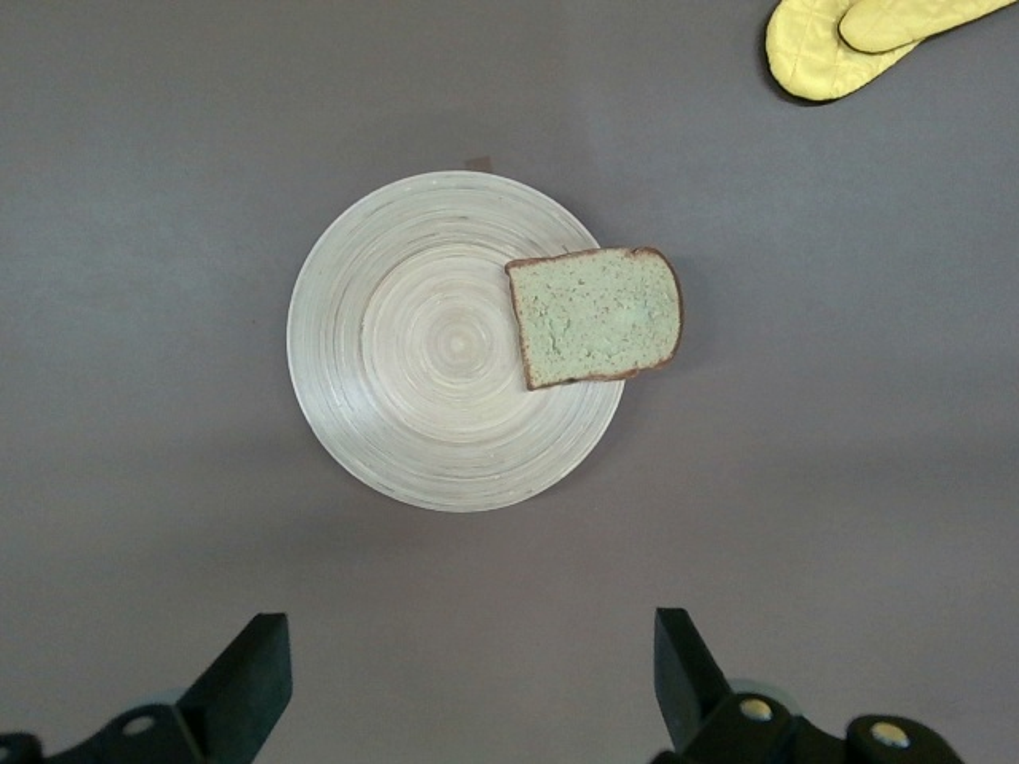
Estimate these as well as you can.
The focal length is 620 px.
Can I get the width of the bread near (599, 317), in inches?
Probably around 5.6 in.

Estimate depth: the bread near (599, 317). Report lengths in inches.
Its depth is about 20.4 in.

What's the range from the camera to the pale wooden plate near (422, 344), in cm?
Roughly 57.4 cm.

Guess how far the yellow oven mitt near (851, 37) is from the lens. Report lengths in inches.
Somewhere near 20.1 in.

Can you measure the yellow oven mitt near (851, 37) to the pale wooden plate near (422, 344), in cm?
roughly 44.9 cm

